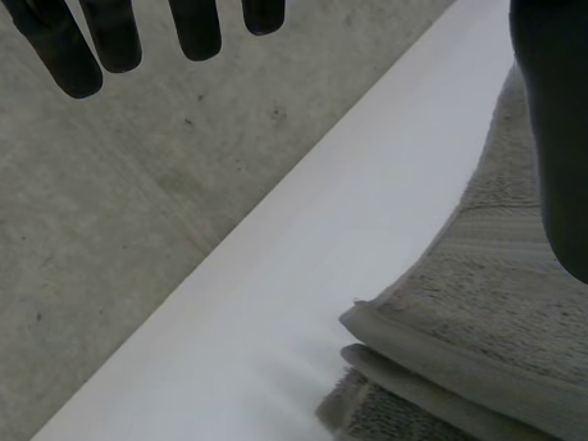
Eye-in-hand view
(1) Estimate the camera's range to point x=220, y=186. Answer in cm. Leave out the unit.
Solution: 70.2
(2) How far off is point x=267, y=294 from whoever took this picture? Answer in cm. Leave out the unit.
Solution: 49.9
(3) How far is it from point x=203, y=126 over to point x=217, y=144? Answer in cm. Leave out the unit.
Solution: 3.2
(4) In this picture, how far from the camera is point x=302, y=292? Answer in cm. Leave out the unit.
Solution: 45.9
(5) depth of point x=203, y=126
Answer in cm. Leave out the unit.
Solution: 68.9
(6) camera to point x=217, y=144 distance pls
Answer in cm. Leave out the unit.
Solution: 69.9
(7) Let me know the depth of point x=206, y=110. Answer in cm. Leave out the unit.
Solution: 69.2
